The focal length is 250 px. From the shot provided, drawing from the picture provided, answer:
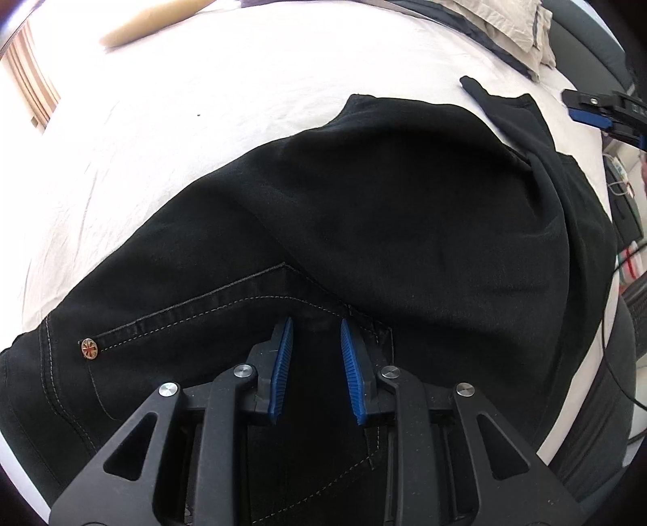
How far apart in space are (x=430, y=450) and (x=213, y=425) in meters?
0.05

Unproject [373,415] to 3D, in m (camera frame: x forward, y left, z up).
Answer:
(0.061, -0.016, -0.044)

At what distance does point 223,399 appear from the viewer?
61mm

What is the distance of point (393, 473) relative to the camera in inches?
1.63

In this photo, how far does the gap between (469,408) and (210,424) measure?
7.2cm

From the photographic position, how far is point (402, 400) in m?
0.06

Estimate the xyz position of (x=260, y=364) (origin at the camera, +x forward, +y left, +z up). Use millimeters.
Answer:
(81, 20, -36)

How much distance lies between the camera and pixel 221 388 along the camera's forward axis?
0.07 meters

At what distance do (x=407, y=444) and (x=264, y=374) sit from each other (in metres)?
0.05

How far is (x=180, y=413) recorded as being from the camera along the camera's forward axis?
0.06m

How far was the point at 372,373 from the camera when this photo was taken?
76 millimetres

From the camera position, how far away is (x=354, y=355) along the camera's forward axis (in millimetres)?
87

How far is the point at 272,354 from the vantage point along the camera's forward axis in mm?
87

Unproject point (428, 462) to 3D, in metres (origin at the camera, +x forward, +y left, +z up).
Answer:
(0.040, -0.025, -0.046)

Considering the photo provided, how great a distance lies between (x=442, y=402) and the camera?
6.2cm
